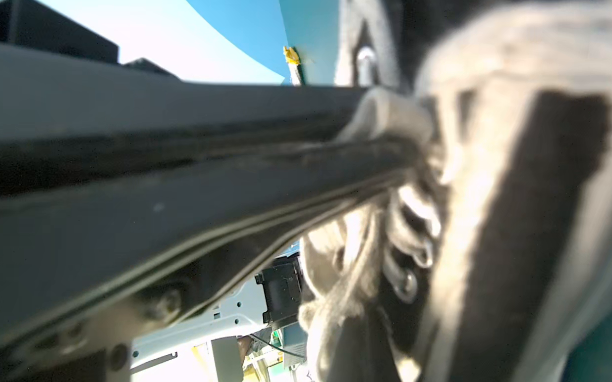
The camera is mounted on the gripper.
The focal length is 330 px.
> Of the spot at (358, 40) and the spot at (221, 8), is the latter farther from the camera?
Yes
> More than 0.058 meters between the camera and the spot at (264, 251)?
Yes
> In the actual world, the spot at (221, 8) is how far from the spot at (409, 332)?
About 0.639 meters
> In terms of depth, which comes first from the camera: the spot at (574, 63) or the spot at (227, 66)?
The spot at (574, 63)
